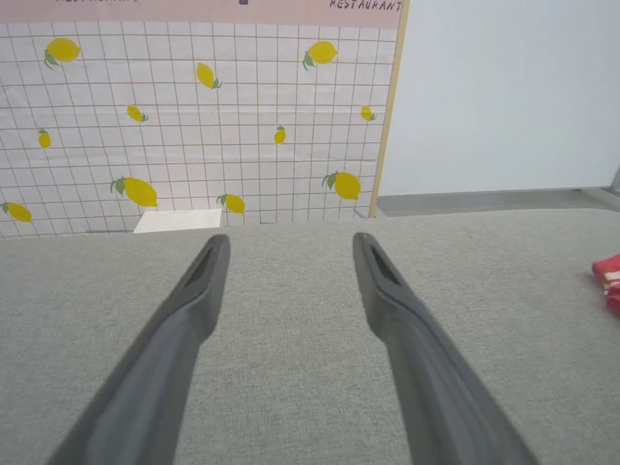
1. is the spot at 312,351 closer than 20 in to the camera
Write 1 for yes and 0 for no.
1
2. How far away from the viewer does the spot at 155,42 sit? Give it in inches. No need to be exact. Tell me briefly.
Somewhere near 25 in.
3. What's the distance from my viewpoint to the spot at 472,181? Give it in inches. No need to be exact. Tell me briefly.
It's roughly 49 in from the lens.
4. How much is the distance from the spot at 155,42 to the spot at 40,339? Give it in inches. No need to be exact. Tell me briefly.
27 in
